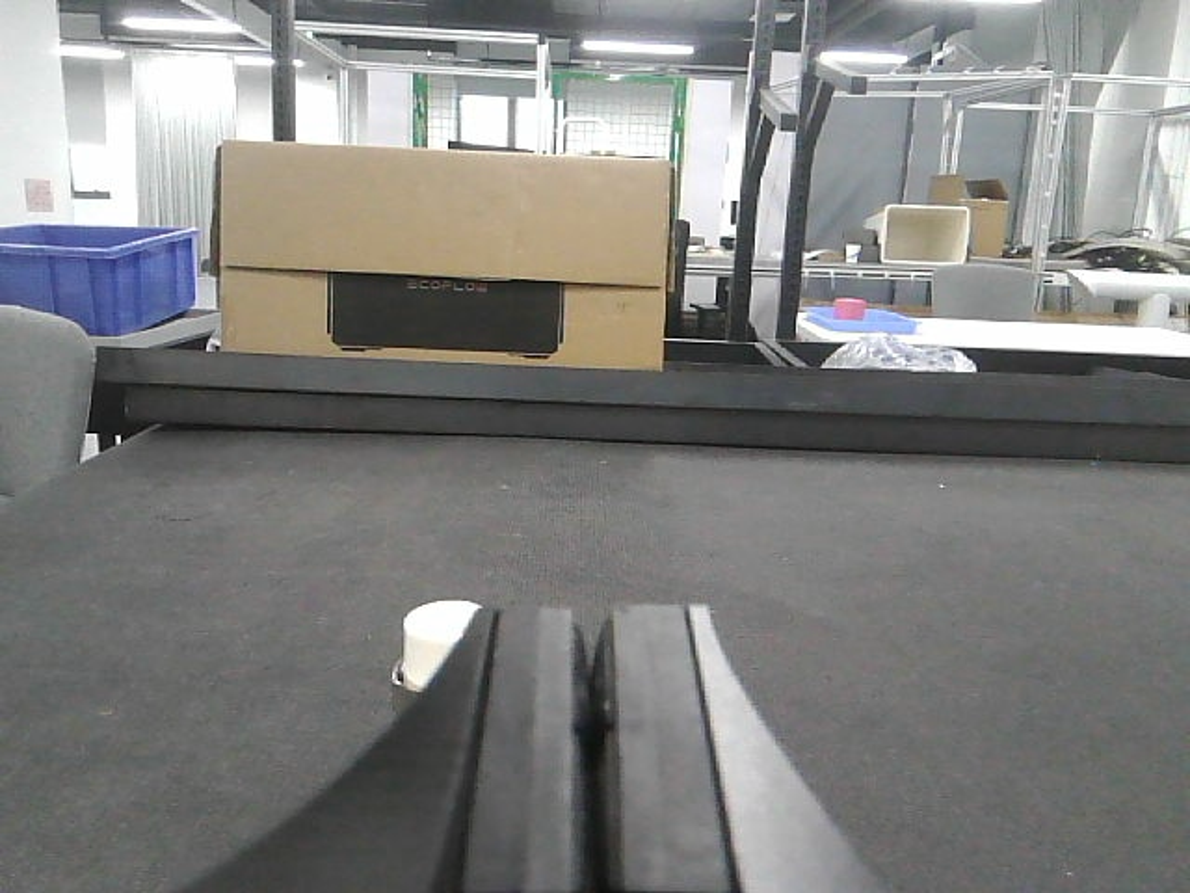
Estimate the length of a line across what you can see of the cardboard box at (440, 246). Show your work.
Actual size ≈ 21.1 cm
Edge pixels: (436, 359), (445, 151)
Size in pixels = √((445 − 436)² + (359 − 151)²) = 208 px
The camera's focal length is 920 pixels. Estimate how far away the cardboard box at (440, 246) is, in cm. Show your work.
Depth = focal length × actual size / size in pixels = 920 × 21.1 / 208 = 93.3 cm
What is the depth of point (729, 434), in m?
0.94
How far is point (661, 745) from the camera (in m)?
0.08
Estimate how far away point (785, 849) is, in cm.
7.2
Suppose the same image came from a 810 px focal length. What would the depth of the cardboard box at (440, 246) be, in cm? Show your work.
Depth = focal length × actual size / size in pixels = 810 × 21.1 / 208 = 82.2 cm
